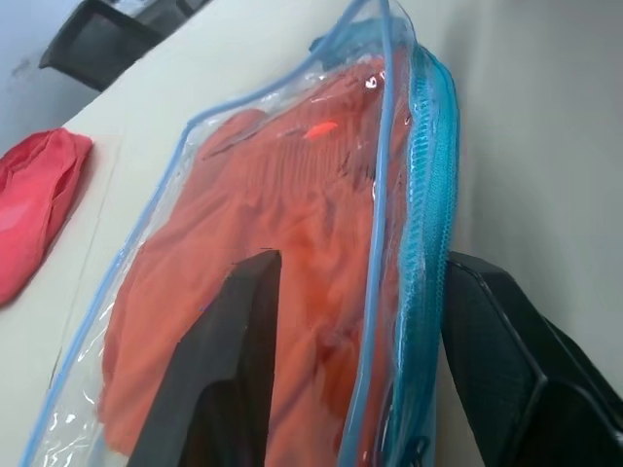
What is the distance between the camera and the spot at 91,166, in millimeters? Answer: It's about 450 mm away.
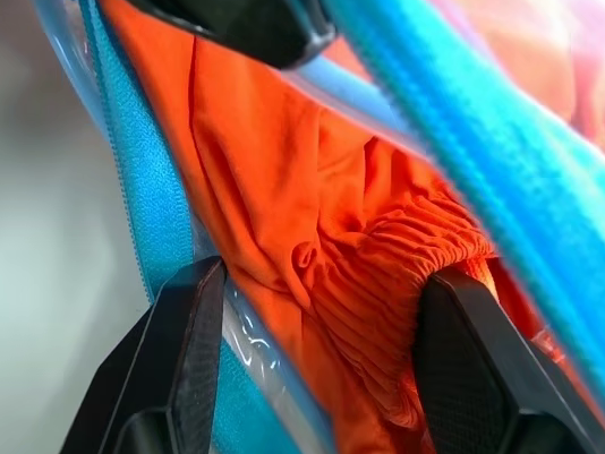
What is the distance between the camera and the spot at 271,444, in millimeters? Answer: It's about 99 mm away.
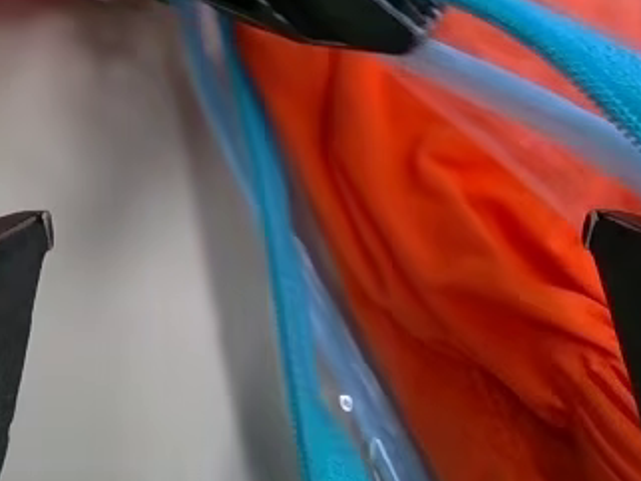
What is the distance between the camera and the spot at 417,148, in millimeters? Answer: It's about 159 mm away.
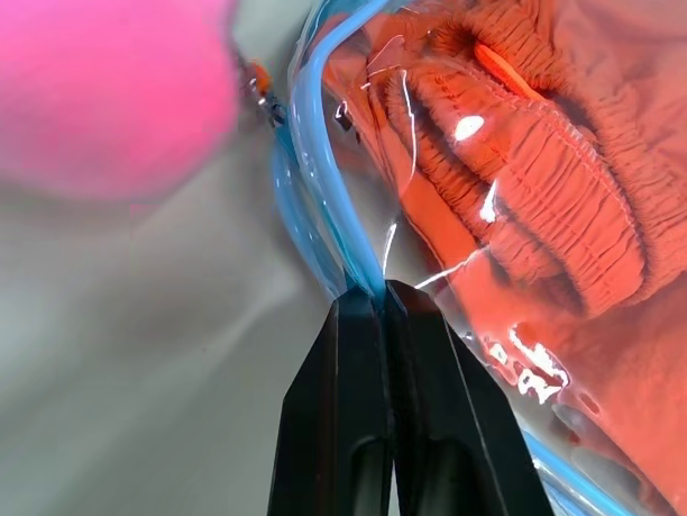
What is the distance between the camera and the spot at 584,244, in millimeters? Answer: It's about 119 mm away.
